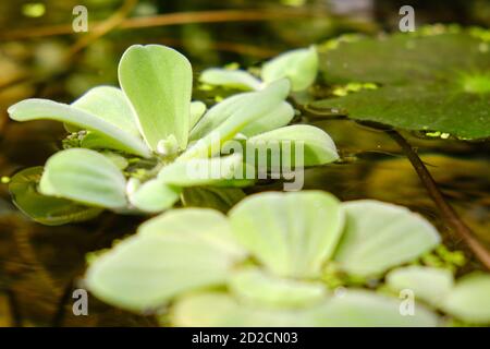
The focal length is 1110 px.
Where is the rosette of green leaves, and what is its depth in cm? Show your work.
Position in the image: (268, 263)
Opposite edges: (85, 276), (438, 243)
Span in pixels = √((438 - 85)² + (276 - 243)²) = 355 px
True span ≈ 9.9 cm
Distance = focal length × true span / span in pixels = 1110 × 9.9 / 355 = 31.0 cm
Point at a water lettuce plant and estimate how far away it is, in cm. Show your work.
Position in the image: (156, 140)
Opposite edges: (12, 179), (293, 110)
Span in pixels = √((293 - 12)² + (179 - 110)²) = 289 px
True span ≈ 10.1 cm
Distance = focal length × true span / span in pixels = 1110 × 10.1 / 289 = 38.8 cm
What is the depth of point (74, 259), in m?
0.348
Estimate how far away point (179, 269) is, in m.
0.303
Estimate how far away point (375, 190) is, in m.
0.388
